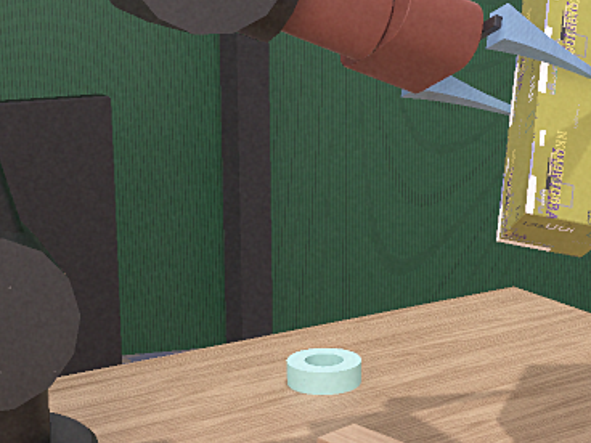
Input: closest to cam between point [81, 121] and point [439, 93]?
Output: point [439, 93]
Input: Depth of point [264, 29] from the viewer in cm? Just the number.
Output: 81.5
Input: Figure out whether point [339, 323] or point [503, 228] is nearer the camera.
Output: point [503, 228]
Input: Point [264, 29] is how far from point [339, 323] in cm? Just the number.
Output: 44.2
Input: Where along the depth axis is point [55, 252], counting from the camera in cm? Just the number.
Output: 251.3
